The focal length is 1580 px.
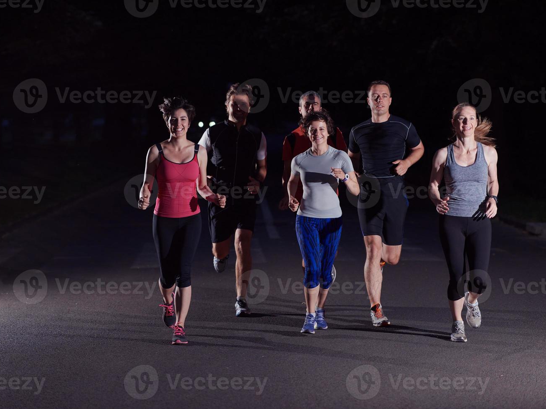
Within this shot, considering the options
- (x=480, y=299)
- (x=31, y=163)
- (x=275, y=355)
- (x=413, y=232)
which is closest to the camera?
(x=275, y=355)

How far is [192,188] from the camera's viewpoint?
1362 cm

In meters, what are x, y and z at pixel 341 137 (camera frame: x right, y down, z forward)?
(0.68, -0.66, 15.72)

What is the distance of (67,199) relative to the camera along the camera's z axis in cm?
4143

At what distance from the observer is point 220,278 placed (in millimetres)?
20160

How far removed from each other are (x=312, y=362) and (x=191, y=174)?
2.07m

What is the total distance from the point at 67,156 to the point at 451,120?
64.0 meters

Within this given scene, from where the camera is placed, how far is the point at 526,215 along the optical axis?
104 ft

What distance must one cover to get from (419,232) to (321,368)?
1732 cm

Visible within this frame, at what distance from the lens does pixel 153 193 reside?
142 ft

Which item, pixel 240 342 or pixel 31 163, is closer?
pixel 240 342

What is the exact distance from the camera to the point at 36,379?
38.0 ft

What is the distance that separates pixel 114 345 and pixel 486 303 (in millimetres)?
4903

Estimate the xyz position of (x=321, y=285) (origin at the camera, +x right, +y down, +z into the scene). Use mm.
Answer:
(448, 754, 14748)

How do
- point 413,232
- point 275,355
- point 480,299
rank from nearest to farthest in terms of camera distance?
point 275,355 → point 480,299 → point 413,232

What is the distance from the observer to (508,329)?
14544mm

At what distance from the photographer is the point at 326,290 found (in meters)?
14.6

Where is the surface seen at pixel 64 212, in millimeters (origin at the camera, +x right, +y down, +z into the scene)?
(-4920, 193, 37431)

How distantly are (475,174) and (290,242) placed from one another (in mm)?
13546

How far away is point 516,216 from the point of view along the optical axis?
1254 inches

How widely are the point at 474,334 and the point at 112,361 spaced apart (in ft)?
11.4

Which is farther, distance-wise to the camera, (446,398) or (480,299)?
(480,299)
